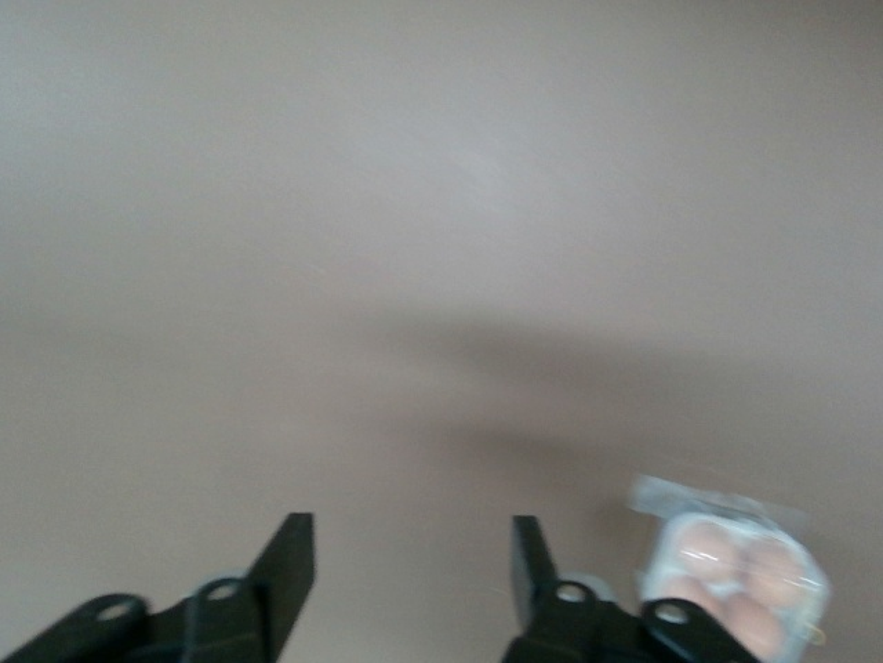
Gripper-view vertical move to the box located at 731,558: down
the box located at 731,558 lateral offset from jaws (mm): 224 right
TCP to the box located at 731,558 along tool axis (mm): 223
